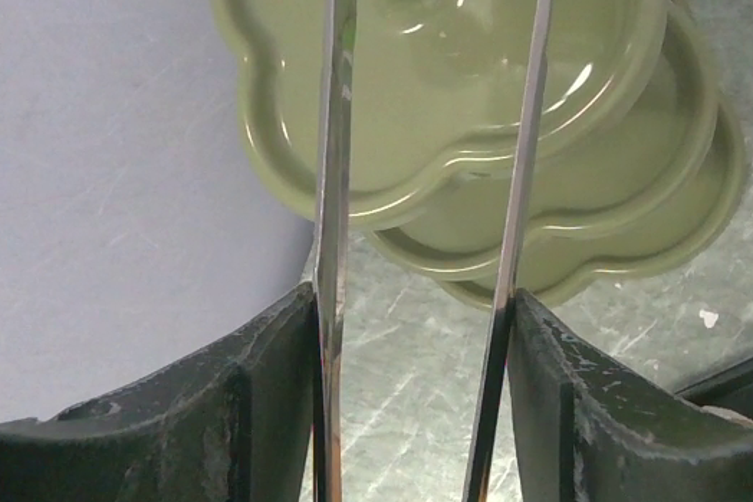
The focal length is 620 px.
How far to the left or right of where the gripper is pointing is the olive-green stand near x=482, y=87? Reply in plain English.
Answer:
20 mm to the right, approximately.
Tell me whether the jaws would still fall short of the olive-green stand near x=482, y=87 once pushed 200 mm along their axis. True or false?
Answer:
False
